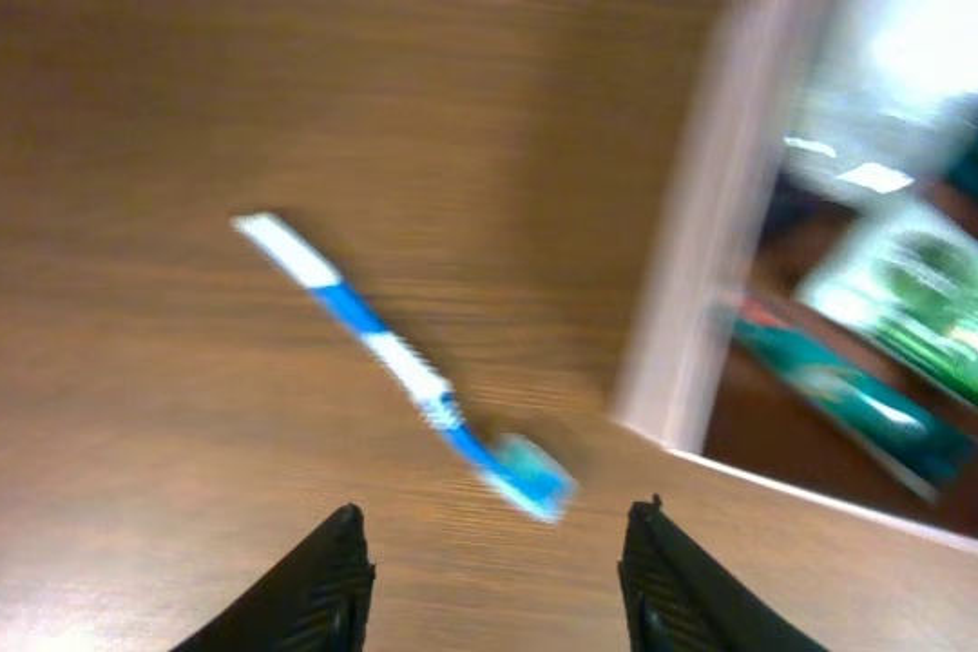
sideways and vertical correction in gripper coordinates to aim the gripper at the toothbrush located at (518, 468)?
0.3 in to the right, 3.8 in down
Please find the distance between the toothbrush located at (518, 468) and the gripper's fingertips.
6.5 in
